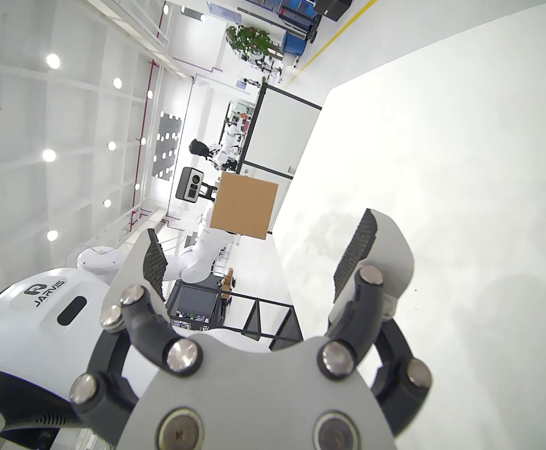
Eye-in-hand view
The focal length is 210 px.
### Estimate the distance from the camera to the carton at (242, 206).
0.28 metres

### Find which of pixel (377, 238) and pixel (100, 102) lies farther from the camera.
Pixel (100, 102)

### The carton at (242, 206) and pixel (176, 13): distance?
7.33 metres

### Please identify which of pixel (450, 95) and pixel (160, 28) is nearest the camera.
Pixel (450, 95)

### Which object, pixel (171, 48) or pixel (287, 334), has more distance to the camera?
Pixel (171, 48)

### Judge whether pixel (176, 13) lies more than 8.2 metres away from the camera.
No

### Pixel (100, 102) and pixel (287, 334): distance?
5.84 metres

